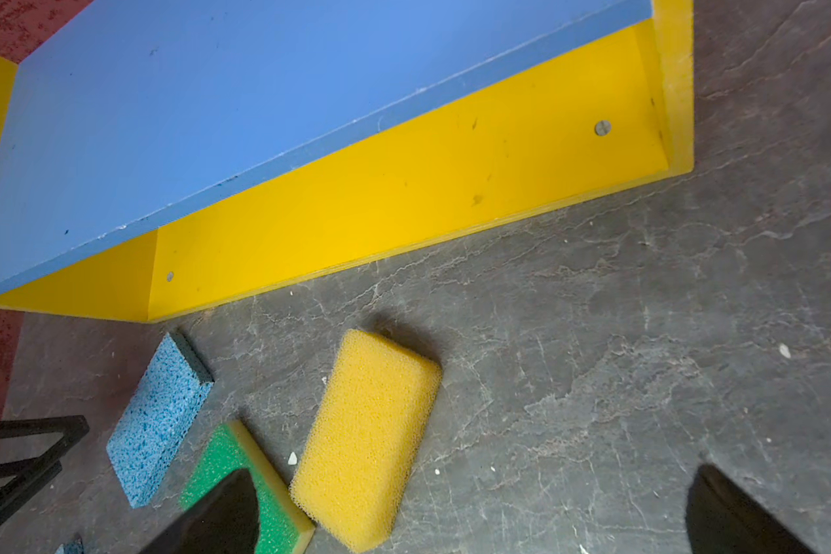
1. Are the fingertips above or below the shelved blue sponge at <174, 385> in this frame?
below
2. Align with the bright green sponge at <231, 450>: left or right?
left
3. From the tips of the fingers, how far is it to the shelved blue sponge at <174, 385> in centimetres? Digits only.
40.2
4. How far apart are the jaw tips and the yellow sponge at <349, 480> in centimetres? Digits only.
21.3
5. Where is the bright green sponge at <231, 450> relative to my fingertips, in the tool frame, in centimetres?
18.0 to the left; 19.1 down; 17.2 forward
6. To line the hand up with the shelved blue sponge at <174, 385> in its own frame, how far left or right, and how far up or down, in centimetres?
26.3 to the left; 19.1 down
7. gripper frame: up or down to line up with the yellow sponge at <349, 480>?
down
